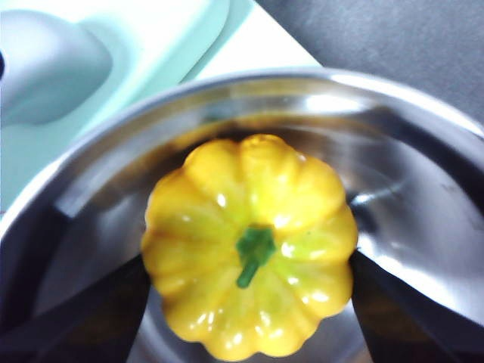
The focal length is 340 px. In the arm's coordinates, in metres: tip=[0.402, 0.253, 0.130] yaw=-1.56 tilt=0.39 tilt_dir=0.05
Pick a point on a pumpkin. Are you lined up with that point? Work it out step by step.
Pumpkin: at (253, 245)
Going straight down, the gripper lands at: (250, 262)
Gap right in the image ≈ 0.001 m
Gap up in the image ≈ 0.011 m
Image right, in the arm's axes = (cos(yaw), sin(yaw)) = (cos(-1.56), sin(-1.56)) = (0.011, -1.000)
Image up, in the arm's axes = (-sin(yaw), cos(yaw)) = (1.000, 0.011)
Move = gap right × image right + gap up × image up = 0.001 × (0.011, -1.000) + 0.011 × (1.000, 0.011) = (0.011, -0.001) m
Goal = tip + move = (0.402, 0.253) + (0.011, -0.001) = (0.413, 0.252) m
Length of the move = √(0.011² + (-0.001)²) = 0.011 m
Lined up (within 0.02 m)? 0.011 < 0.02, so yes
